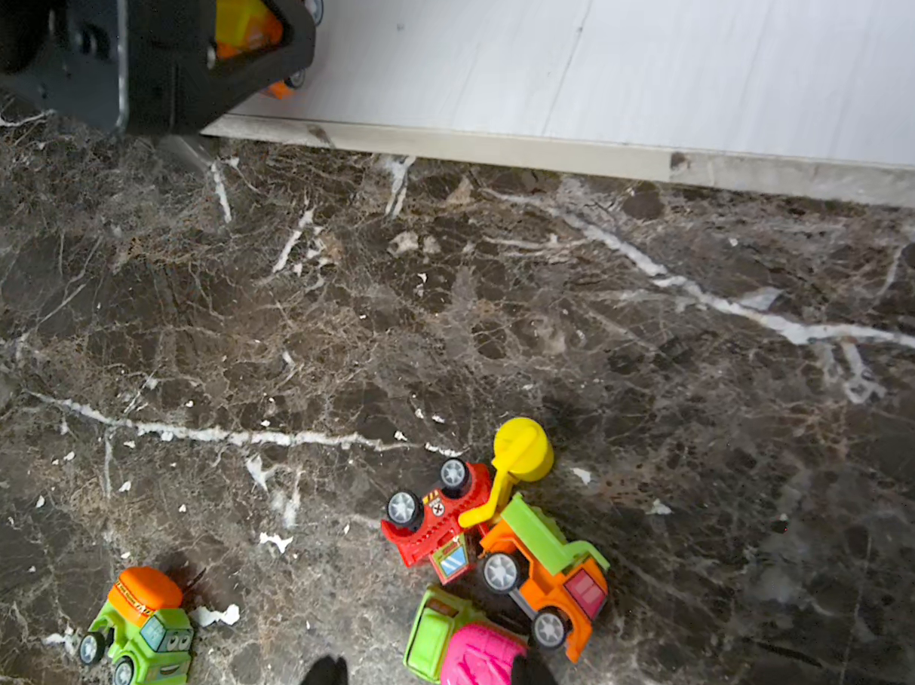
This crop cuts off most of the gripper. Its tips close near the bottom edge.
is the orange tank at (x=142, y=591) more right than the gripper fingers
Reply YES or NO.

NO.

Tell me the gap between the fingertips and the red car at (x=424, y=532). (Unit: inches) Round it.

Approx. 4 in.

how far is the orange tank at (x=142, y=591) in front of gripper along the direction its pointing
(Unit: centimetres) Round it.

Approx. 11 cm.

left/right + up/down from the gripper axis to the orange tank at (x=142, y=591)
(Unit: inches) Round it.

5 in left, then 4 in down.

